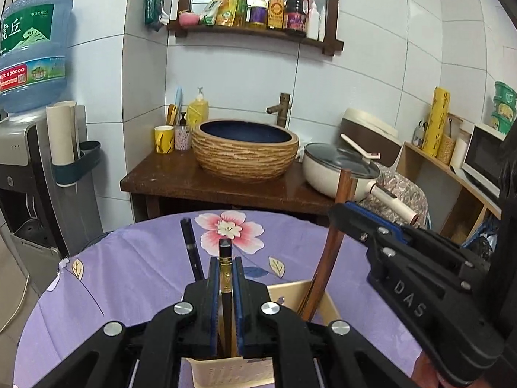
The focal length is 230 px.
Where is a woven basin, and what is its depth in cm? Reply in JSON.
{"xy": [231, 149], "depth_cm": 64.2}
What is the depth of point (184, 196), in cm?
69.5
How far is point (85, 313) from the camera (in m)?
0.290
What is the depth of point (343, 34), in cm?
72.0
